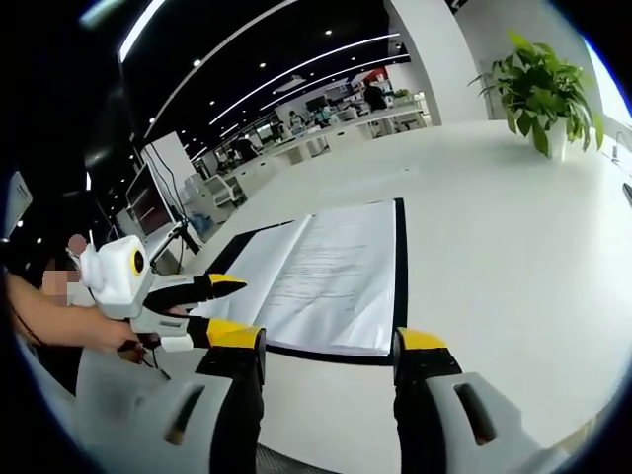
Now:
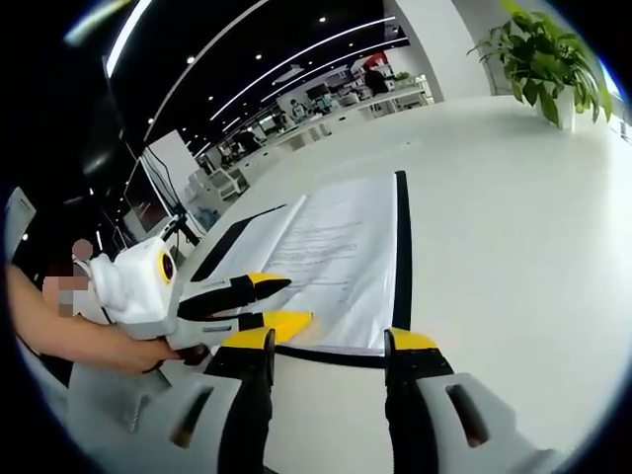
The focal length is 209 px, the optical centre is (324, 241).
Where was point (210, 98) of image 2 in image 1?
[212, 102]
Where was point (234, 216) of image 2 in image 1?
[235, 228]
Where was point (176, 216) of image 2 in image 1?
[179, 223]
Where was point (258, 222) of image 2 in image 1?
[263, 236]
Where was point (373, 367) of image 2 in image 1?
[380, 365]
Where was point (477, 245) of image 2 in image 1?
[462, 268]
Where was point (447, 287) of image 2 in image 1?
[437, 302]
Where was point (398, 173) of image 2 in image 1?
[397, 200]
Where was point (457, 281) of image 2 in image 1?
[445, 298]
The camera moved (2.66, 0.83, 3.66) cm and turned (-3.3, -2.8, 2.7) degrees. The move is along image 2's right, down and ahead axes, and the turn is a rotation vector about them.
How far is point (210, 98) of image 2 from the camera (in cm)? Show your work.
Same point in image 1: (212, 102)
Lens distortion: too large to triangulate
Depth by eye ≈ 344.4 cm
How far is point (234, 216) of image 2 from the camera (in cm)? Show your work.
Same point in image 1: (235, 228)
Lens distortion: too large to triangulate
Depth by eye ≈ 64.1 cm
